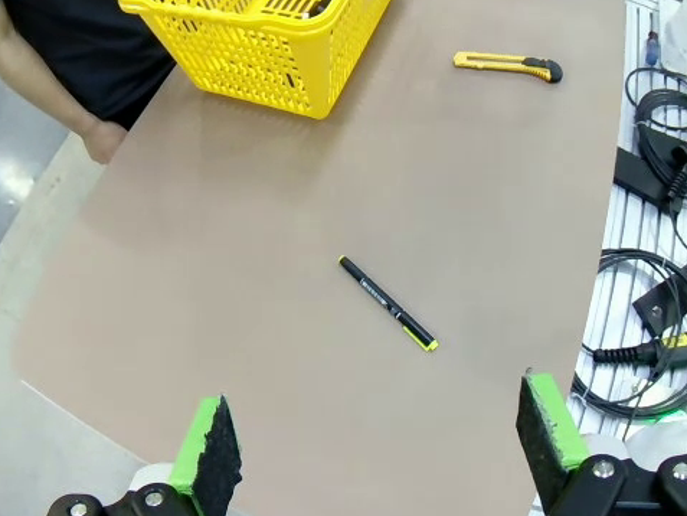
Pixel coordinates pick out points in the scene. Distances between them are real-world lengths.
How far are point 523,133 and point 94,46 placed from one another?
0.658 meters

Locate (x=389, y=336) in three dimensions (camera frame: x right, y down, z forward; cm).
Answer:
(4.5, 7.7, 50.9)

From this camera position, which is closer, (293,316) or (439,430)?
(439,430)

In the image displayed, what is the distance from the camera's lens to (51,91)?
2.362 feet

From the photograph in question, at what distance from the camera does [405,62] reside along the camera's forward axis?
64.3 centimetres

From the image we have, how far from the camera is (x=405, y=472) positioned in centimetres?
45.7

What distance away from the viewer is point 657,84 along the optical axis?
2.582 ft

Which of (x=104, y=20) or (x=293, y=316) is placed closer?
(x=293, y=316)

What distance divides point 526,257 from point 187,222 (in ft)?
1.233

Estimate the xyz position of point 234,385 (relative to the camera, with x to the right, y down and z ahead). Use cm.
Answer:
(-10.8, 12.7, 50.1)

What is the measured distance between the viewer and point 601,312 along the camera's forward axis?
0.641 meters

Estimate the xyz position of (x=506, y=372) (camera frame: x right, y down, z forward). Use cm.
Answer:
(15.9, 11.3, 48.5)

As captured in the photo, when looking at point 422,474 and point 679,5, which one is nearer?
point 422,474

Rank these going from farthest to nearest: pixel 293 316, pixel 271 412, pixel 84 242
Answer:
pixel 84 242 > pixel 293 316 > pixel 271 412

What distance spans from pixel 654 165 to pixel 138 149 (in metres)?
0.748

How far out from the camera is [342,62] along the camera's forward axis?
56.1 centimetres

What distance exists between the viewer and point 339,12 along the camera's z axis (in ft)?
1.452

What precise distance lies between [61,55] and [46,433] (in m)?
1.154

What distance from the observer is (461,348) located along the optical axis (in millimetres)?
498

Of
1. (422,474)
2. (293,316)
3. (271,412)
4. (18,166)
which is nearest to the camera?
(422,474)

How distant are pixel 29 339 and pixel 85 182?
51.96 inches

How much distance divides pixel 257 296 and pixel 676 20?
91.1 centimetres

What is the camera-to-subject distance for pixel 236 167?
0.599 meters
